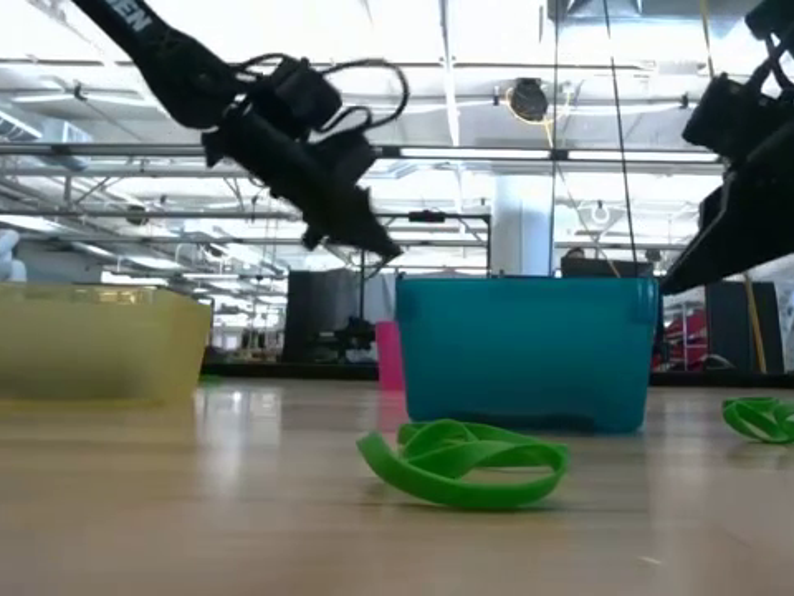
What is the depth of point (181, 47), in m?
0.50
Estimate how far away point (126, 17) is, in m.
0.48
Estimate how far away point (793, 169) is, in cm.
26.9
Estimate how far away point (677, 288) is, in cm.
34.2
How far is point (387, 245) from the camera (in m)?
0.59
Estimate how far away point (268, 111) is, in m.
0.57
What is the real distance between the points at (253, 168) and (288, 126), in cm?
6.2
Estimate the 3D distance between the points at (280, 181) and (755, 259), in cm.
42.8
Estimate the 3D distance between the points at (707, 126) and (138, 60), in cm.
50.0
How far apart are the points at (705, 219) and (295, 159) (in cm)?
38.7
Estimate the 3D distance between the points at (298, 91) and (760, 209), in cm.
45.7
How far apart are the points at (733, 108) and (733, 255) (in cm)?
8.9
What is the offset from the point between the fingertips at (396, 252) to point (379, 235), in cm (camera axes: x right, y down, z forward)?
-1.6, -1.7, -1.6
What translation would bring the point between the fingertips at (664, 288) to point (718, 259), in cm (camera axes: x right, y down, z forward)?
1.7, -1.7, -4.3
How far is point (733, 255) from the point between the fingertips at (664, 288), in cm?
5.5
